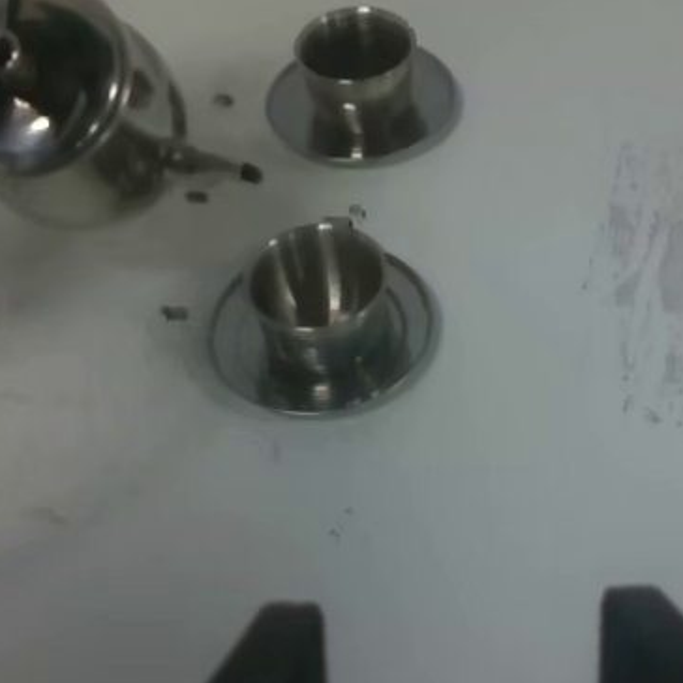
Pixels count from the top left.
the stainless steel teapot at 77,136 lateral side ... left
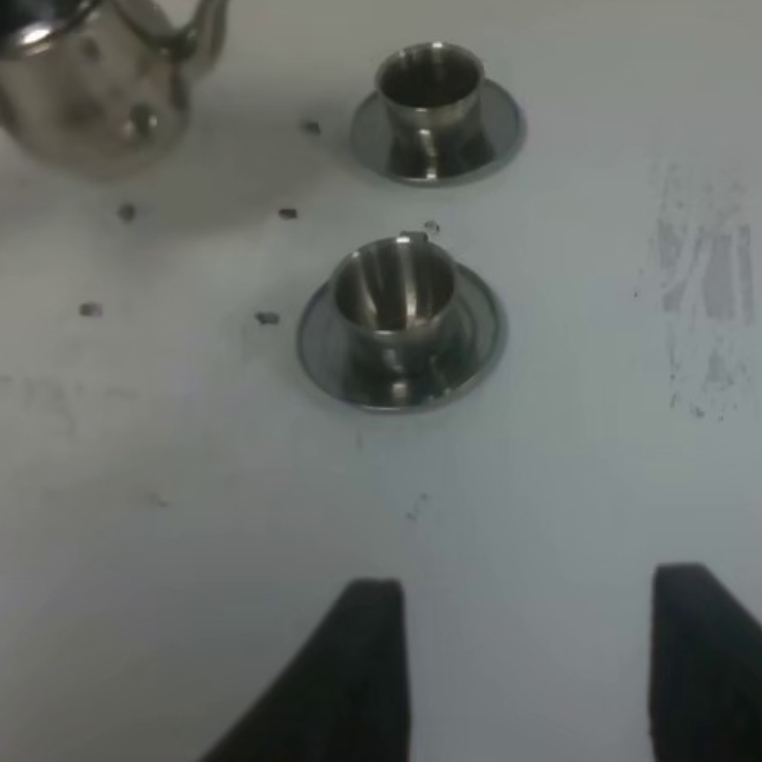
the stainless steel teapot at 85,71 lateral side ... left
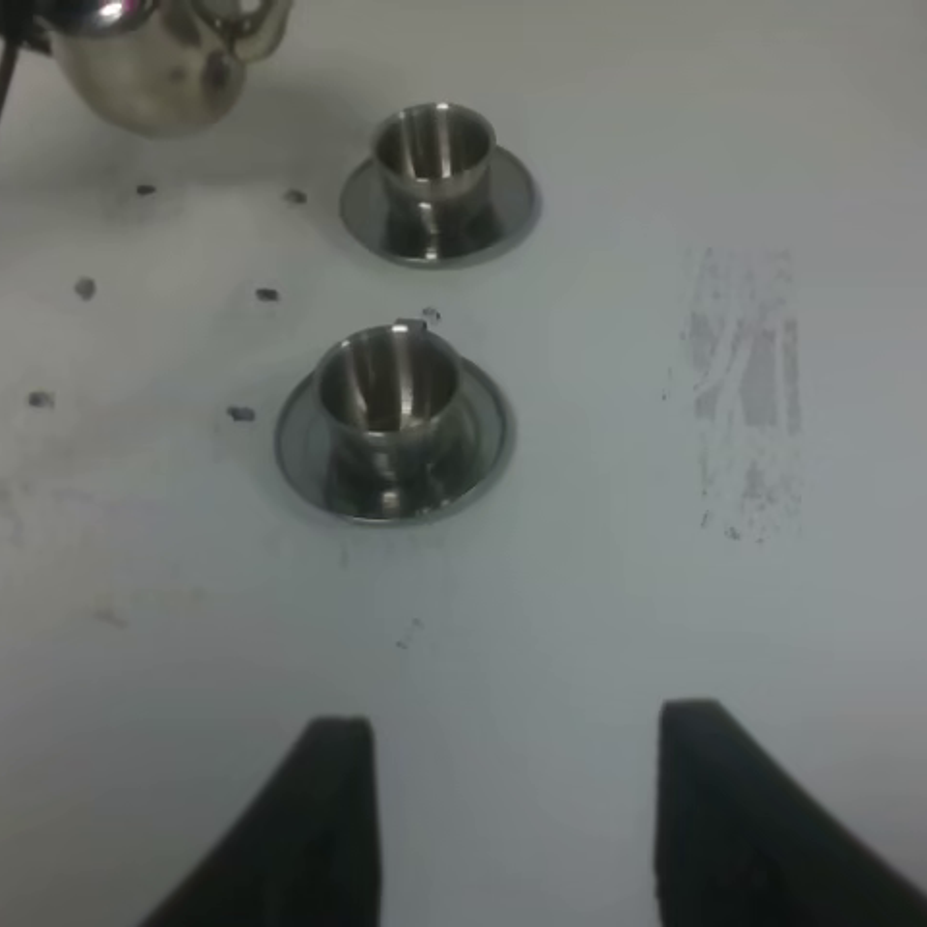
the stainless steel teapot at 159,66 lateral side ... left
